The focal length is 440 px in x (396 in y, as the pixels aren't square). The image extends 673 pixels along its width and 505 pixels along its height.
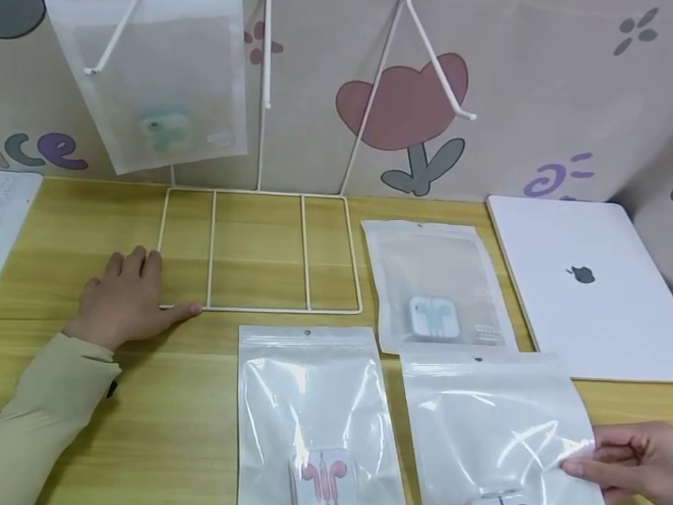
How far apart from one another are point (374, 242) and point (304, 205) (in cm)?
11.8

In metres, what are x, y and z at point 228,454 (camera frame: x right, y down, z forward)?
(-0.107, 0.224, 0.411)

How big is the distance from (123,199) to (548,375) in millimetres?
551

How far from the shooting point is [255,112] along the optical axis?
51.3 cm

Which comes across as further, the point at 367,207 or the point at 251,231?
the point at 367,207

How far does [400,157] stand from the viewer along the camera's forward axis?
2.002ft

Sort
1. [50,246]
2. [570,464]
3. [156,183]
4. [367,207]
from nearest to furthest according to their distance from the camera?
[570,464] < [50,246] < [156,183] < [367,207]

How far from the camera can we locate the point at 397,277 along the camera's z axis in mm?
570

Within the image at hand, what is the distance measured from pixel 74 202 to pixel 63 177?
0.046m

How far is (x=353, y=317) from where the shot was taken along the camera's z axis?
533 millimetres

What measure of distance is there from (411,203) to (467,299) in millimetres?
183

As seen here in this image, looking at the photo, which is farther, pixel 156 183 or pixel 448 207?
pixel 448 207

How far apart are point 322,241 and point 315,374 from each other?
0.682 ft

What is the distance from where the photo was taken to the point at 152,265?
47.2cm

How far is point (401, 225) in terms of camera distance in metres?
0.634

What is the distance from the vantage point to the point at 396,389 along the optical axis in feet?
1.580

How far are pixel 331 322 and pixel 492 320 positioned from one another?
7.74 inches

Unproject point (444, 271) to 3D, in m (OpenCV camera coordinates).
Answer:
(0.138, 0.029, 0.593)

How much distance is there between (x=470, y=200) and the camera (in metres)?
0.695

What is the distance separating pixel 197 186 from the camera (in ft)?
1.950

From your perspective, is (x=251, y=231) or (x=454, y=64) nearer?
(x=454, y=64)

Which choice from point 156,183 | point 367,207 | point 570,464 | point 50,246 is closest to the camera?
point 570,464

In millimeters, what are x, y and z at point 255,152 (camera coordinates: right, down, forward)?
(-106, -143, 564)
